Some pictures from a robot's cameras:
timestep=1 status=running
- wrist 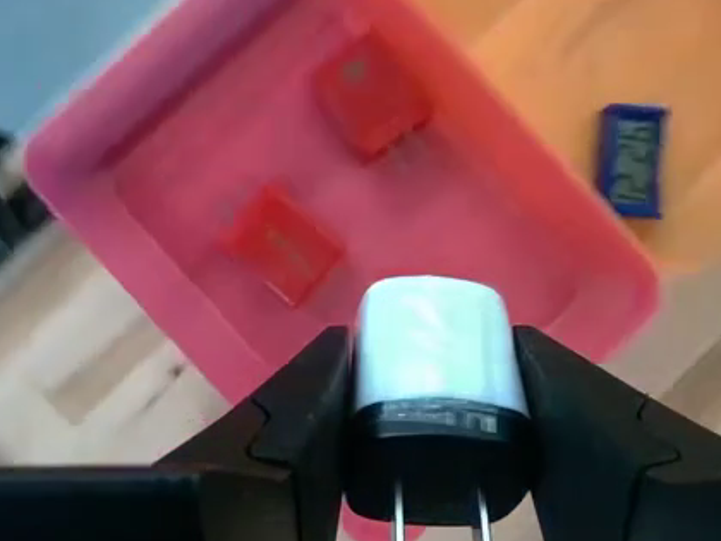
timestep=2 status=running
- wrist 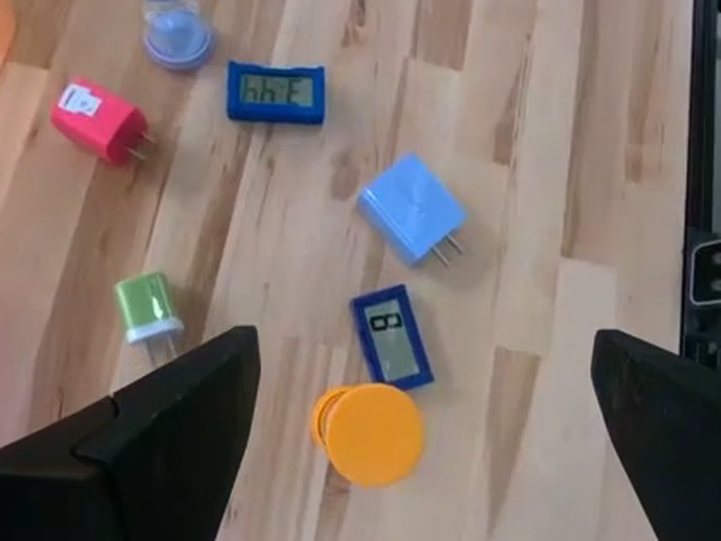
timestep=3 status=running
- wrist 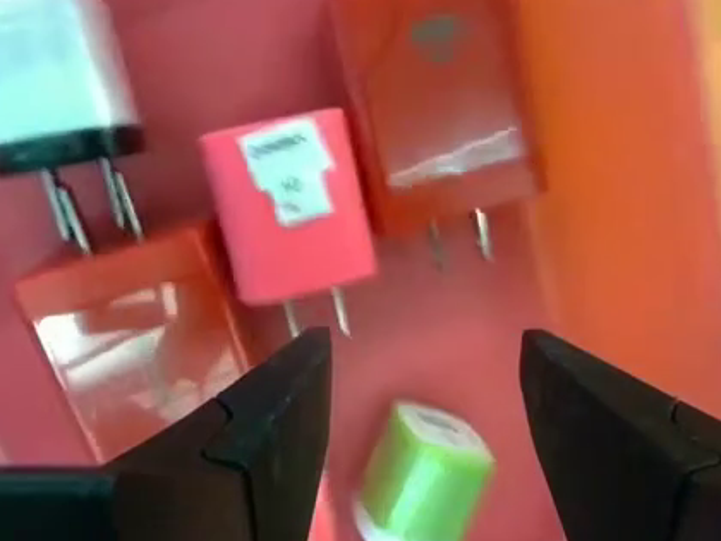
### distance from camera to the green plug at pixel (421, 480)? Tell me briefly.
It's about 0.147 m away.

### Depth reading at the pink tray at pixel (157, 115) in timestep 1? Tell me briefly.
Depth: 0.308 m.

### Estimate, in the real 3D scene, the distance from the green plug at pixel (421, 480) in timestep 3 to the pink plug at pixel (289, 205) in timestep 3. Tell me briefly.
They're about 0.081 m apart.

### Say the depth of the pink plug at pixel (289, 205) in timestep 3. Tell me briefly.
0.118 m, roughly.

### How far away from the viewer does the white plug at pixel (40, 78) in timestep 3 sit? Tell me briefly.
Roughly 0.109 m from the viewpoint.

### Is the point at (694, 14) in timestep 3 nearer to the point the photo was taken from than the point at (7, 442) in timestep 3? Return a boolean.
true

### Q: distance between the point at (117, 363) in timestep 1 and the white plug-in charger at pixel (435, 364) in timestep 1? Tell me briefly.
I'd say 0.274 m.

